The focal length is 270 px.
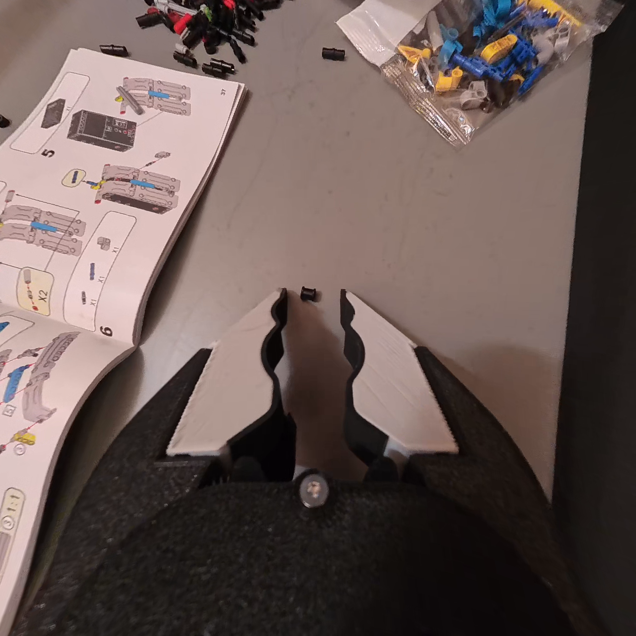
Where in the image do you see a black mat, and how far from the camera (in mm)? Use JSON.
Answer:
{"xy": [609, 310], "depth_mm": 141}

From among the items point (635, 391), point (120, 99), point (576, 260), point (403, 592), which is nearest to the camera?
point (403, 592)

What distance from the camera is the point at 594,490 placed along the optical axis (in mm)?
123

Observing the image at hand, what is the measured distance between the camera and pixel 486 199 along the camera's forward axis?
6.67 inches

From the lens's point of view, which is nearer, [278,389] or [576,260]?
[278,389]

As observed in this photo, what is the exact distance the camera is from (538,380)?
5.76 inches

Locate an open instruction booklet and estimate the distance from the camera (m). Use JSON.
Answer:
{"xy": [86, 213], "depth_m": 0.152}

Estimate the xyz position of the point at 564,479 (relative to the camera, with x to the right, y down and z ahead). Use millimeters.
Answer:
(122, 80, 132)

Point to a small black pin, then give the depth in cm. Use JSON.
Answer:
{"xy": [309, 294], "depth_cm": 15.1}

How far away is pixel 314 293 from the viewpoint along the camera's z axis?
152 millimetres

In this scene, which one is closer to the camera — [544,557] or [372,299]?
[544,557]

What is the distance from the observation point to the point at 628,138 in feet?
0.53

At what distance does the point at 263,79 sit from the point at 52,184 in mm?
151

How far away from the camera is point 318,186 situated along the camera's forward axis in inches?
6.73

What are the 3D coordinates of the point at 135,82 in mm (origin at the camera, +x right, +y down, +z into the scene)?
(-124, -160, 182)

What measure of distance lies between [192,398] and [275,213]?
0.13 metres

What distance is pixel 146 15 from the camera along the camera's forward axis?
0.19 m

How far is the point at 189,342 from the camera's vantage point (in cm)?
15.0

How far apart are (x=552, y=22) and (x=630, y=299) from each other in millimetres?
193

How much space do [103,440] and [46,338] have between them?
6.0 centimetres
